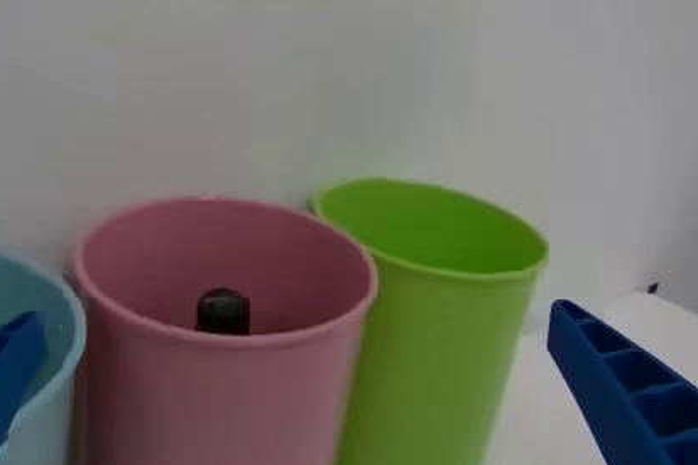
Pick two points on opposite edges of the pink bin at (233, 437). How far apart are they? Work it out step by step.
True span ≈ 13.3 cm
Opposite edges: (80, 437), (333, 437)
Span in pixels = 333 − 80 = 253 px
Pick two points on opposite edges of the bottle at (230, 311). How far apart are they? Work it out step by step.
True span ≈ 2.9 cm
Opposite edges: (198, 311), (249, 311)
Span in pixels = 249 − 198 = 51 px
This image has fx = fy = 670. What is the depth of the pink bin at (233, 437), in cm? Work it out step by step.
Depth = focal length × true span / span in pixels = 670 × 13.3 / 253 = 35.2 cm
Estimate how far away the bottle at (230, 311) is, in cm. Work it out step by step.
Depth = focal length × true span / span in pixels = 670 × 2.9 / 51 = 38.1 cm
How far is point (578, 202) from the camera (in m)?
0.739
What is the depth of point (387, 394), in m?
0.417
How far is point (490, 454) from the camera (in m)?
0.571
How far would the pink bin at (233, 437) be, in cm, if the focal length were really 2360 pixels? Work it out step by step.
Depth = focal length × true span / span in pixels = 2360 × 13.3 / 253 = 124.1 cm
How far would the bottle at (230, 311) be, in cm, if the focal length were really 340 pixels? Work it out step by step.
Depth = focal length × true span / span in pixels = 340 × 2.9 / 51 = 19.3 cm
